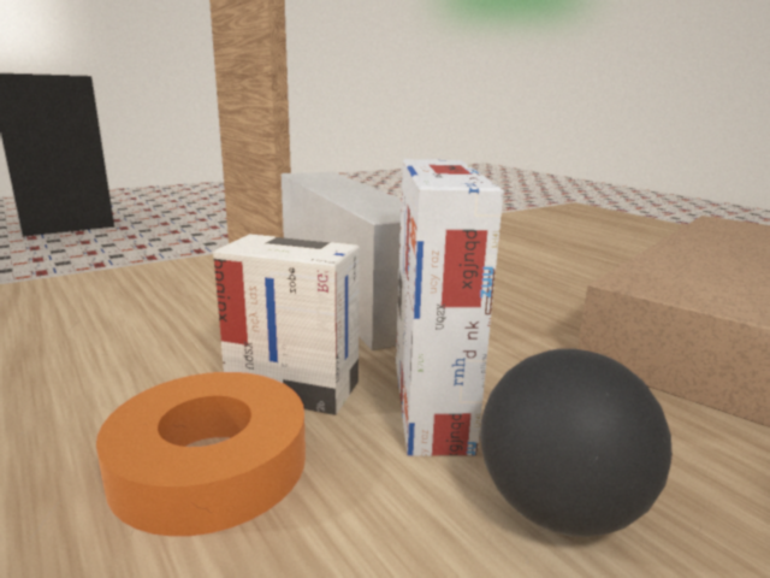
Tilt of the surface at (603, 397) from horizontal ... 34 deg
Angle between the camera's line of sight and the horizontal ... 20 deg
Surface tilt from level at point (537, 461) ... 77 deg
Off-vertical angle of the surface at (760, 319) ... 89 deg
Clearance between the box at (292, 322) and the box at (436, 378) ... 0.7 in
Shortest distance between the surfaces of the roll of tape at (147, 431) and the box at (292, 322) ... 0.3 in
